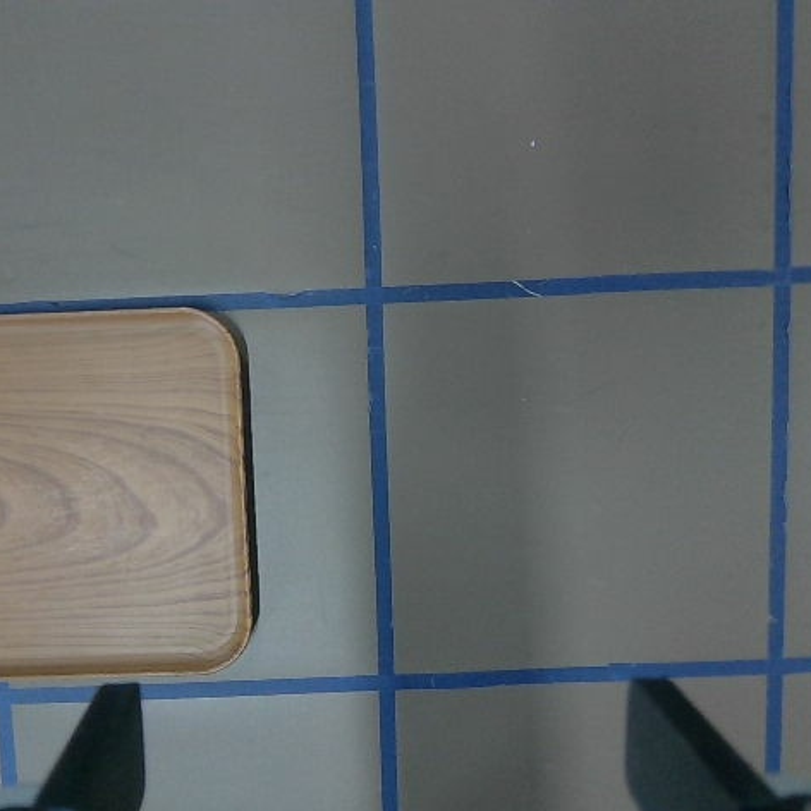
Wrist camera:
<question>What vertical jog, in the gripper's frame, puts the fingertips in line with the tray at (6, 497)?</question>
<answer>Down 3 cm</answer>
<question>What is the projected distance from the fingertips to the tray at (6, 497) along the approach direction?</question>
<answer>~33 cm</answer>
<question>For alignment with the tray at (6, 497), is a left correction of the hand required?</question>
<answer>Yep</answer>
